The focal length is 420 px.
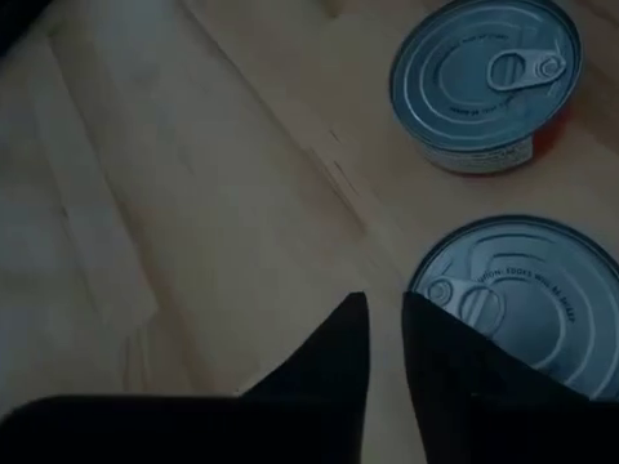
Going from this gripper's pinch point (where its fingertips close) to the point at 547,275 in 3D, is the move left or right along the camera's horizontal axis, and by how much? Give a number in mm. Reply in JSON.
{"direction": "right", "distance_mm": 70}

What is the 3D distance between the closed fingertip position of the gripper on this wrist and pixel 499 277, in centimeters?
7.5

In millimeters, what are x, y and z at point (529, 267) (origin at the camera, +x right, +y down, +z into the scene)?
(85, 14, 155)

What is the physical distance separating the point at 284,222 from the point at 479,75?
0.132 meters

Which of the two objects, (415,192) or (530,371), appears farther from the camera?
(415,192)

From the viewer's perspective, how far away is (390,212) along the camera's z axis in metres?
0.223

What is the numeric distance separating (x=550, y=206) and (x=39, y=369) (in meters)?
0.353

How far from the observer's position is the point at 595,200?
177 millimetres

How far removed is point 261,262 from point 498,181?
0.139 m

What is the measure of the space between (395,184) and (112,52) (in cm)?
31.9

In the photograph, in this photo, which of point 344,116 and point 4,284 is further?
point 4,284

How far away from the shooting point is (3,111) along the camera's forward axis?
18.41 inches

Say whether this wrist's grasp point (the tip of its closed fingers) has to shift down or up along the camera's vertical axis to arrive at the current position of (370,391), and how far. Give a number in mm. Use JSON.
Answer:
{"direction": "down", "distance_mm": 58}

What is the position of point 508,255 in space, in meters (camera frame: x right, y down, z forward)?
(0.079, 0.009, 0.159)

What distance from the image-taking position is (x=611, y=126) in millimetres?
182

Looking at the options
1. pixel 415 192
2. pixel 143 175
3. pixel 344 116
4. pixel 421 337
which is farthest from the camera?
pixel 143 175

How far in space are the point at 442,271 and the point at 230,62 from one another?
23.6cm

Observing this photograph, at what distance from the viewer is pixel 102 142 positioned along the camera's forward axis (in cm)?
36.6

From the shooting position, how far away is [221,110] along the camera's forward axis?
30.9cm

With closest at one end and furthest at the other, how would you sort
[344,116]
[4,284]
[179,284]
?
[344,116], [179,284], [4,284]

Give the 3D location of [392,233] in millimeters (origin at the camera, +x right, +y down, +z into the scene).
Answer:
(44, 1, 218)

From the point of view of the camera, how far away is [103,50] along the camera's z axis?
1.344 feet

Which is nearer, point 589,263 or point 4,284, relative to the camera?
point 589,263

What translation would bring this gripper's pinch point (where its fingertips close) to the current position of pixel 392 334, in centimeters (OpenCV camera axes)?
(2.1, 3.1, 9.6)

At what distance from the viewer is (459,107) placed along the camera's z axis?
189 millimetres

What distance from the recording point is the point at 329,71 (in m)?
0.271

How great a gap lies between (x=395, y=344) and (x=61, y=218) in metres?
0.300
